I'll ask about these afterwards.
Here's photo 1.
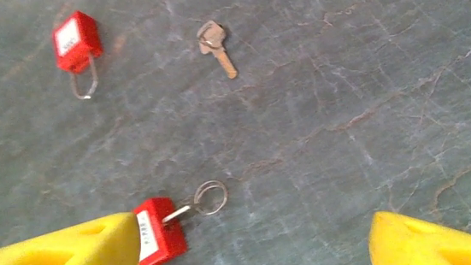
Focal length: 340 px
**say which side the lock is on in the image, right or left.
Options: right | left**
left

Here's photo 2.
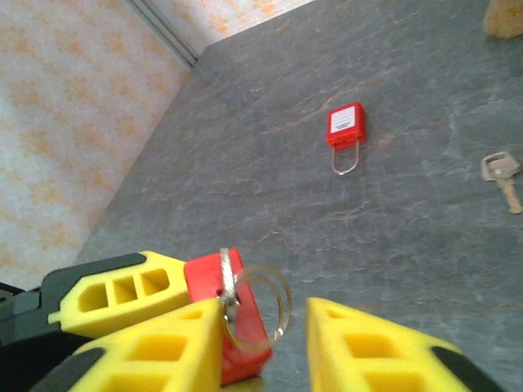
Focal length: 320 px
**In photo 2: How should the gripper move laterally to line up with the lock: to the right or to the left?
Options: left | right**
right

